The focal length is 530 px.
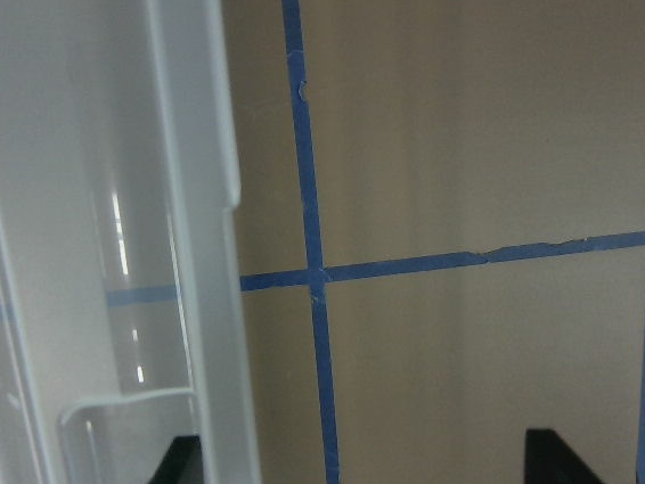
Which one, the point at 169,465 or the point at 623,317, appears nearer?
the point at 169,465

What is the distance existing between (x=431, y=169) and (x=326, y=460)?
8.48 inches

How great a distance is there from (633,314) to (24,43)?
43.3cm

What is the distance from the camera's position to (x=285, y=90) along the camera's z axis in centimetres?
32.1

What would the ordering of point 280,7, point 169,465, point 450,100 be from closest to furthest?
1. point 169,465
2. point 280,7
3. point 450,100

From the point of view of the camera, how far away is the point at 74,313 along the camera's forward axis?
0.33 meters

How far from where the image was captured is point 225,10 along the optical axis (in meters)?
0.31

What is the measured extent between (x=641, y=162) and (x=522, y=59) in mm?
111

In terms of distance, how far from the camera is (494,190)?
1.149 ft

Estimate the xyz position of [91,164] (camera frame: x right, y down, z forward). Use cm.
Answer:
(-13.6, -4.6, 31.4)

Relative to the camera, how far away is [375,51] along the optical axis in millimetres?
323

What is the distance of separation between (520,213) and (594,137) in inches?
2.72

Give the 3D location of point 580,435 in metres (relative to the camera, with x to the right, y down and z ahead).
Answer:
(0.195, 0.146, 0.397)

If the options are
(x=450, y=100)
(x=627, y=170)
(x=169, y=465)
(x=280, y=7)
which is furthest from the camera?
(x=627, y=170)

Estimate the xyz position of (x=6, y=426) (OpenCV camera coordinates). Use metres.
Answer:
(-0.204, 0.119, 0.337)

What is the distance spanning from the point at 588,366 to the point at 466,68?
0.23m

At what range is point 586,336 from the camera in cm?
38.1

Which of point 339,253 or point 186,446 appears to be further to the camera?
point 339,253

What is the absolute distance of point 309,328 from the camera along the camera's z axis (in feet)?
1.16

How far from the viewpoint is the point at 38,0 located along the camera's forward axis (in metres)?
0.29

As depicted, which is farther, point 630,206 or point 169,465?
point 630,206

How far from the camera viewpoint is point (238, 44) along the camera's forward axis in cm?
31.2

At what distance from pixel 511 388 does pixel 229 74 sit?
0.945 ft
